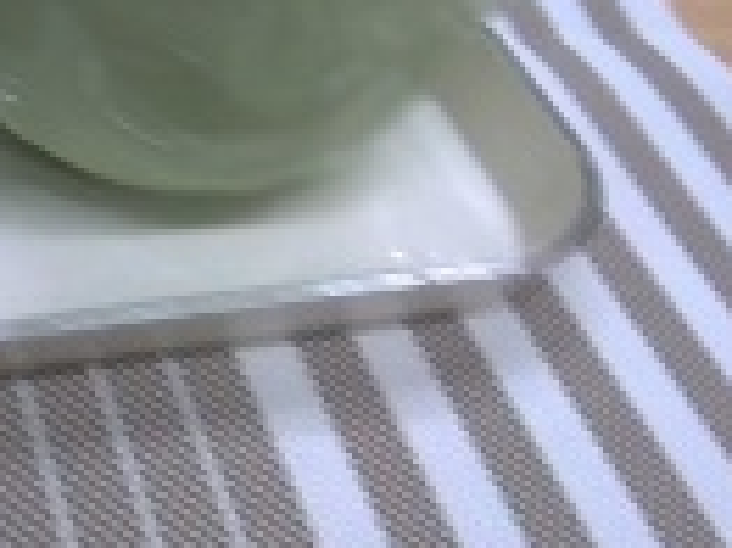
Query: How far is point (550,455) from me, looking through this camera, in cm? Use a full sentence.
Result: Seen from the camera, point (550,455) lies at a depth of 21.4 cm.
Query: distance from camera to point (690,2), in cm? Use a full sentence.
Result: The distance between the lens and point (690,2) is 34.2 cm.
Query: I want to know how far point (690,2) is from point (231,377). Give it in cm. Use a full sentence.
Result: Point (231,377) lies at a distance from point (690,2) of about 19.2 cm.
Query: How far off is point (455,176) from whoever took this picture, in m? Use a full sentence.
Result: The camera sees point (455,176) at a depth of 0.259 m.
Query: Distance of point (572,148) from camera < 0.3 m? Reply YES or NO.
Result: YES
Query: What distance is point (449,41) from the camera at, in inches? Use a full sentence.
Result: The estimated depth of point (449,41) from the camera is 8.0 in.
